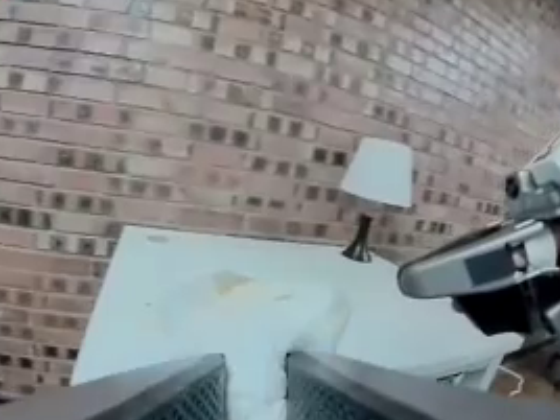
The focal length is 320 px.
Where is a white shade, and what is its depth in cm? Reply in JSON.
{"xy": [383, 166], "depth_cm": 83.5}
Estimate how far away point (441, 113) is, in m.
1.09
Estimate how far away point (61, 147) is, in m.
0.77
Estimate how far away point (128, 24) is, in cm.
76.1
